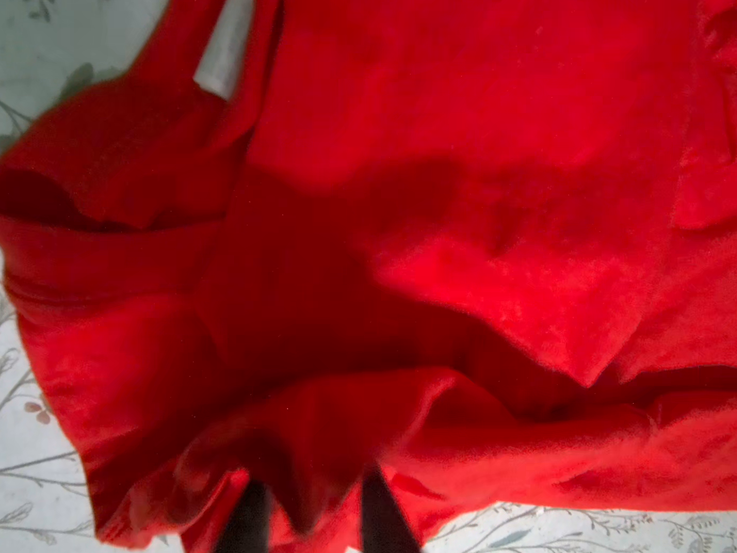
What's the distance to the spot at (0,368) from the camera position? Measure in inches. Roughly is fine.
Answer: 4 in
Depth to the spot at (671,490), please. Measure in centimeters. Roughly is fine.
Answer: 23 cm
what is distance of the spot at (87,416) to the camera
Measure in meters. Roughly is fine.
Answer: 0.11 m
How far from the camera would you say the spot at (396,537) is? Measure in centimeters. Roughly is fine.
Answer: 7 cm
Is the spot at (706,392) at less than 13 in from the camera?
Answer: yes
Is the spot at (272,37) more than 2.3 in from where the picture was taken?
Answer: yes
